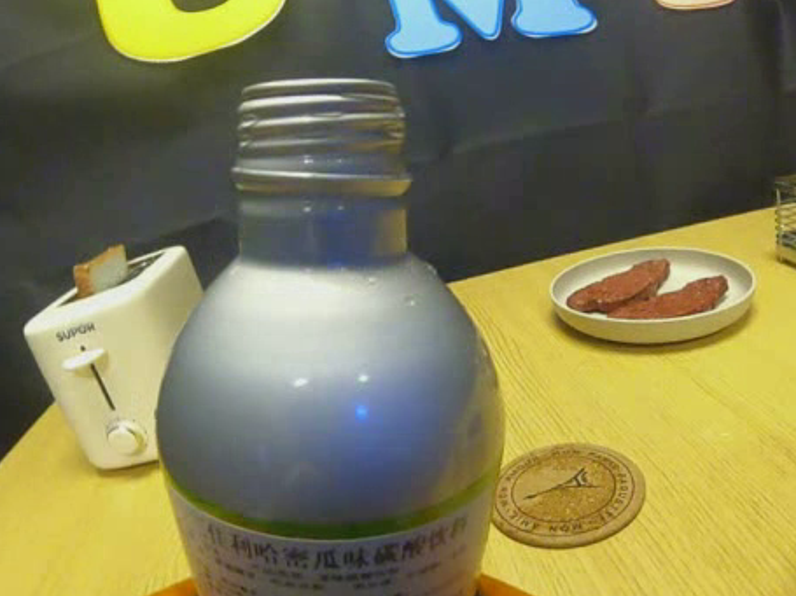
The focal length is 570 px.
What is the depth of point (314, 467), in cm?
7.8
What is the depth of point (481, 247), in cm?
78.0
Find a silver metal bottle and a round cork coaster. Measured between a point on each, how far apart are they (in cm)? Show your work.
Silver metal bottle: at (331, 425), depth ~ 7.8 cm
Round cork coaster: at (572, 486), depth ~ 30.3 cm
Gap in the image plane ~ 15.1 cm
Depth gap = 30.3 - 7.8 = 22.5 cm
Total distance = sqrt(gap in the image plane**2 + depth gap**2) = sqrt(15.1**2 + 22.5**2) = 27.1 cm
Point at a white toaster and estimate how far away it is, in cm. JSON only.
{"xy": [105, 332], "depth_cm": 39.0}
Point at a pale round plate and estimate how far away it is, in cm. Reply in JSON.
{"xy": [697, 263], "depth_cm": 52.2}
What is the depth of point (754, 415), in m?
0.312
